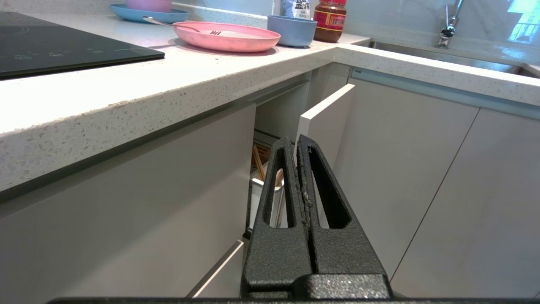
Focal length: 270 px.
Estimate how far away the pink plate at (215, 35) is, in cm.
47.1
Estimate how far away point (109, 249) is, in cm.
31.0
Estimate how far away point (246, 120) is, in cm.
48.3
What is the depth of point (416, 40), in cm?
108.3
